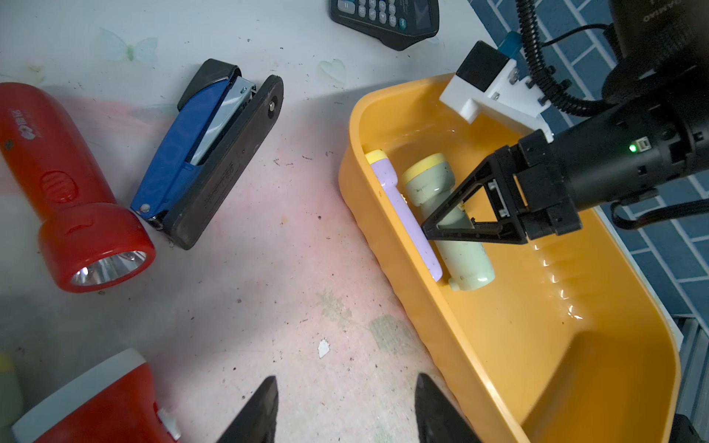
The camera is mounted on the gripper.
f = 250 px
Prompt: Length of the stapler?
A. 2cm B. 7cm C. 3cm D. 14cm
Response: D. 14cm

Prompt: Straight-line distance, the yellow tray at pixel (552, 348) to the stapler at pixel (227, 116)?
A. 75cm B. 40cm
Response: B. 40cm

